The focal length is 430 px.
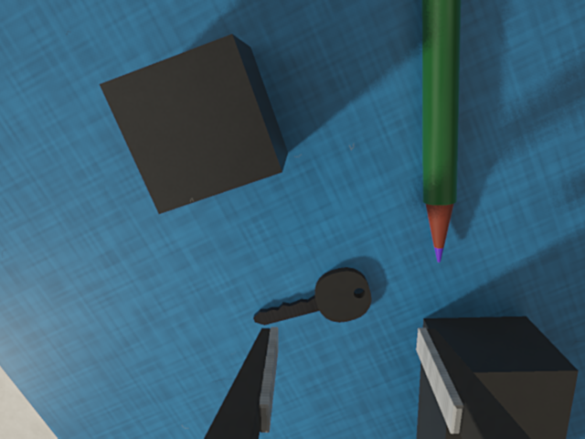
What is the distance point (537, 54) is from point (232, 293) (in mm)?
125

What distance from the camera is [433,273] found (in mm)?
150

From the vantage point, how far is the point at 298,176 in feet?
0.465

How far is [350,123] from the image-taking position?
0.136 metres

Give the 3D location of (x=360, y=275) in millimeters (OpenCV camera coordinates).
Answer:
(23, 19, 147)

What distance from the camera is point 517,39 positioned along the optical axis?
127mm

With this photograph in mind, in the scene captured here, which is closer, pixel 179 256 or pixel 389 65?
pixel 389 65

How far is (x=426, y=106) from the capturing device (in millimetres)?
127

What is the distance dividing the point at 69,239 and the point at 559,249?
0.169 meters

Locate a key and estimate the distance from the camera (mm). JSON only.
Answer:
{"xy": [326, 299], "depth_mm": 150}

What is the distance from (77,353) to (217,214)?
3.06 inches

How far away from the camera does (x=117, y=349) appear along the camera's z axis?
16.3 cm

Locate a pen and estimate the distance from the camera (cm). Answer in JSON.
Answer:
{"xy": [440, 113], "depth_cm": 12.4}

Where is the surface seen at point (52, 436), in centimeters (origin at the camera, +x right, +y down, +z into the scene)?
(-67.2, 61.0, 123.3)

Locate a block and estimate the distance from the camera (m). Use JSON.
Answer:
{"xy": [506, 373], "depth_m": 0.125}

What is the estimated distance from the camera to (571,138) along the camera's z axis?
0.135 m

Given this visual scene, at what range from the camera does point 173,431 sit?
0.174 metres

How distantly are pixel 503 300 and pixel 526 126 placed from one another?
0.061 meters

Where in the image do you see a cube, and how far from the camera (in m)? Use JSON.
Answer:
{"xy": [198, 123], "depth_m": 0.105}
